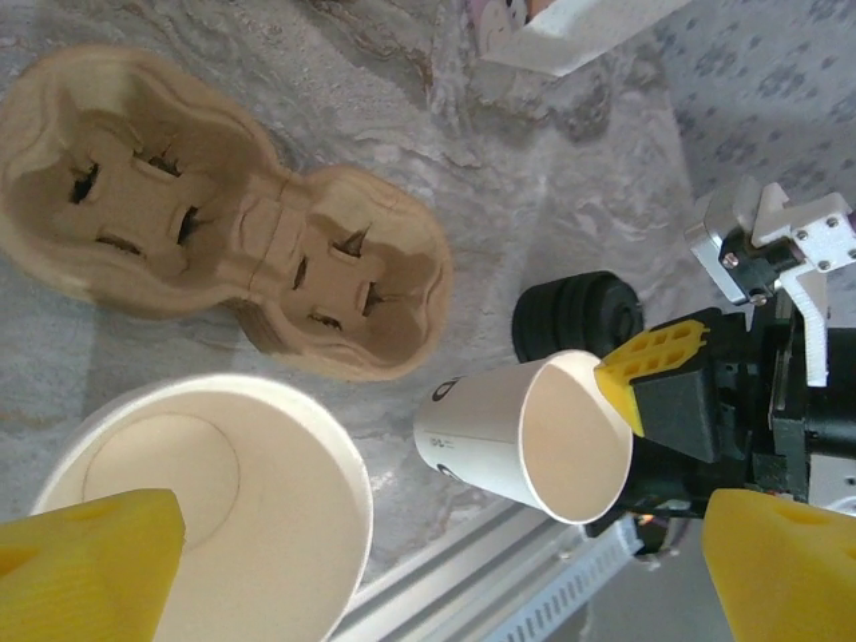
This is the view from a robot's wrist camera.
If the cream paper cup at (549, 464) were moved to the opposite side of the gripper, would it then be to the right of the gripper from the camera's view? no
With scissors working up from the picture's bottom, which of the cream paper cup or the brown pulp cup carrier do they reach first? the cream paper cup
For the slowest grab of the brown pulp cup carrier, should the gripper parked at the right or left edge of the picture be used? right
Which direction, right or left in the image, do you nudge the cream paper cup to move it nearer the brown pulp cup carrier? left
